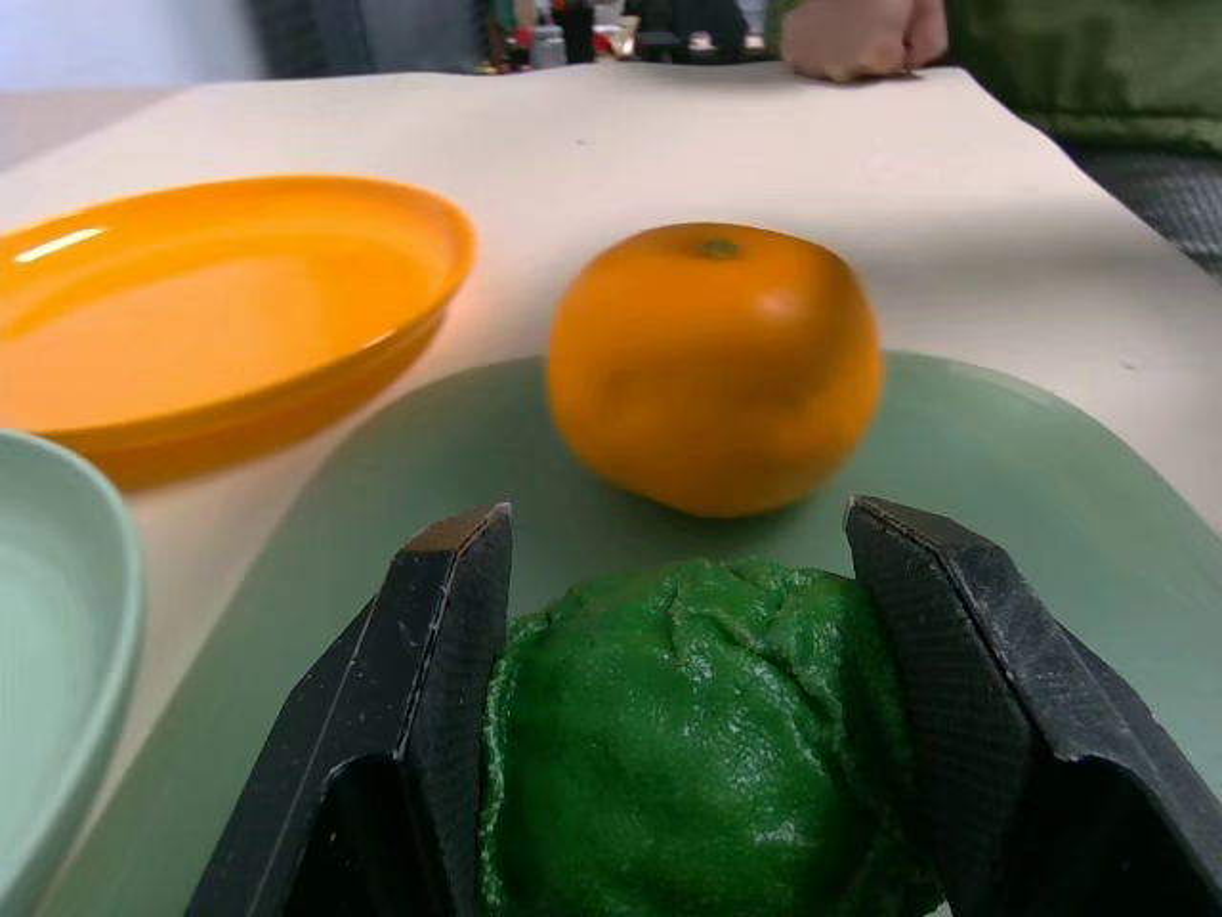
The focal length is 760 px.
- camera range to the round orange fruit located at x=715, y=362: 6 inches
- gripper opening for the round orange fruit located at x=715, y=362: 3 inches
